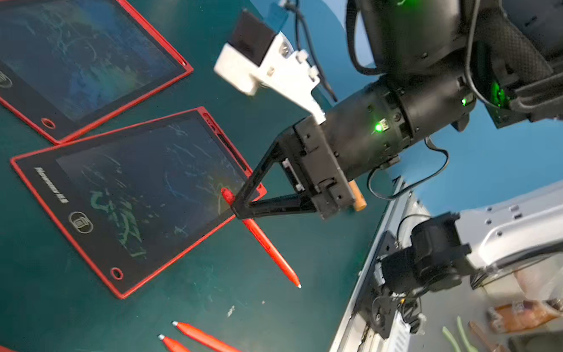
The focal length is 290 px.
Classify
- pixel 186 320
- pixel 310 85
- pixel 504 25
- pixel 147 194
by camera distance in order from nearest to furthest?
pixel 504 25 < pixel 310 85 < pixel 186 320 < pixel 147 194

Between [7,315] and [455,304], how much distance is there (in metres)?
0.691

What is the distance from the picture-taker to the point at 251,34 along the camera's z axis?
21.4 cm

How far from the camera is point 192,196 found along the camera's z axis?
0.327 metres

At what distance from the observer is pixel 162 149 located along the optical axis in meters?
0.335

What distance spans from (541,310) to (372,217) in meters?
0.433

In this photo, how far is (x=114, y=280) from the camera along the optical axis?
0.244m

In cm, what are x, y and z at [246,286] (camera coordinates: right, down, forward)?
(-3.9, 11.6, 31.2)

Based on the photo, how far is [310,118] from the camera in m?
0.197

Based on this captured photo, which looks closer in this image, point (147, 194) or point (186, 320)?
point (186, 320)

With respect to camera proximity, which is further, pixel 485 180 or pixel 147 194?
pixel 485 180

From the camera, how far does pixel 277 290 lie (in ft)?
1.086

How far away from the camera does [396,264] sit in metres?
0.420

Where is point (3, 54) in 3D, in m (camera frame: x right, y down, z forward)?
(-0.254, -0.103, 0.289)

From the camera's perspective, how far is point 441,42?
0.556ft

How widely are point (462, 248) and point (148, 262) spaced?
36.7 centimetres

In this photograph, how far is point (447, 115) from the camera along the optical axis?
0.198 m

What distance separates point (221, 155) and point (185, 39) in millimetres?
189

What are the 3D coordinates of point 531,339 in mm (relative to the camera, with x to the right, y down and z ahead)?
(585, 355, 606)

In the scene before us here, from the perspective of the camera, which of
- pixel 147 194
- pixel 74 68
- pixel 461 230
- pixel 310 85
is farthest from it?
pixel 461 230

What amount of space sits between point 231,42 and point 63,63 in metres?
0.214

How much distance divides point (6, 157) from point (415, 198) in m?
0.696
